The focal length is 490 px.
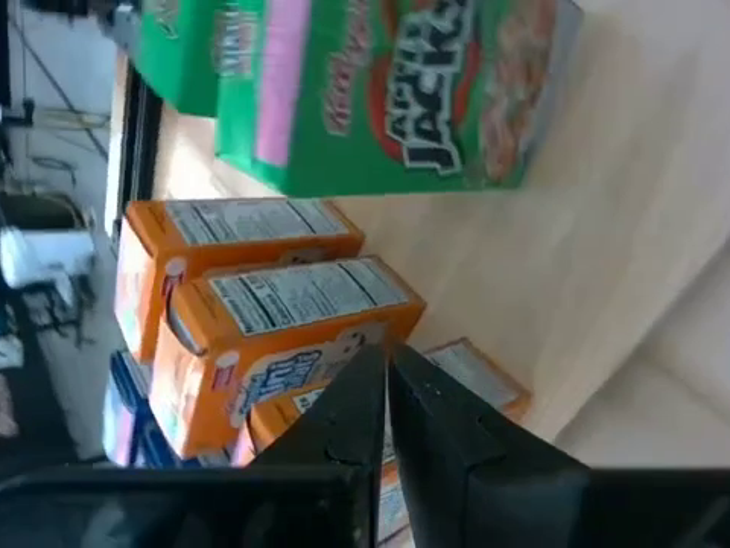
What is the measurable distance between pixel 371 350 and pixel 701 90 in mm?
141

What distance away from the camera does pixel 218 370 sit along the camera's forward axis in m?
0.187

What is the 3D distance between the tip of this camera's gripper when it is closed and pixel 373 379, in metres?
0.025

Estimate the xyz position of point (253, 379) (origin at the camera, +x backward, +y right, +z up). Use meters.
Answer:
(-0.208, -0.048, -0.045)

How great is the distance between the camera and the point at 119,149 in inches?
26.85

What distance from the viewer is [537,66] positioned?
0.584ft

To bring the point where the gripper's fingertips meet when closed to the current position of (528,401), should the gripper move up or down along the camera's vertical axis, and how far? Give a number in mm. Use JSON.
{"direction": "down", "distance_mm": 35}

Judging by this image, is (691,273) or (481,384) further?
(481,384)

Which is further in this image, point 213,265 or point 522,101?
point 213,265

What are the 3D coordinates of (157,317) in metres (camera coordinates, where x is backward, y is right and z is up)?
(-0.228, -0.098, -0.021)

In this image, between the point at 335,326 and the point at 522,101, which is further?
the point at 335,326

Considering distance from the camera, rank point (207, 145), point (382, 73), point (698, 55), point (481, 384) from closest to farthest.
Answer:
point (382, 73)
point (698, 55)
point (481, 384)
point (207, 145)

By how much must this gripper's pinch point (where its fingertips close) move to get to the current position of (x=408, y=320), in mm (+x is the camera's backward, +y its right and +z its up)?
(-146, 17, -4)

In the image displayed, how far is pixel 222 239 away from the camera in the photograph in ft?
0.748

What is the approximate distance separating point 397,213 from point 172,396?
5.62 inches

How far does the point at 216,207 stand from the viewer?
24.7cm

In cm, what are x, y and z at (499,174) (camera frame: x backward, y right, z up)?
(-20.5, 5.5, 4.1)

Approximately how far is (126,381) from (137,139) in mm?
446

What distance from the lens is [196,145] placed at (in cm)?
53.0

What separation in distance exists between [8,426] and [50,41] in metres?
3.735

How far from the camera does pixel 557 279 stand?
0.204 meters

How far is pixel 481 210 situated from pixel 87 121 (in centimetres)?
120.2

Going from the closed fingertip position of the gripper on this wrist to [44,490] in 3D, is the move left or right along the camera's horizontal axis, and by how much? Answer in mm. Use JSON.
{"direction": "left", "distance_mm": 28}

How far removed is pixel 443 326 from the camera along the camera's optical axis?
0.251 m

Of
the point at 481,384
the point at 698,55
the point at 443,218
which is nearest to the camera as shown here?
the point at 698,55

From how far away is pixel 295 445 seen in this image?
0.062 m
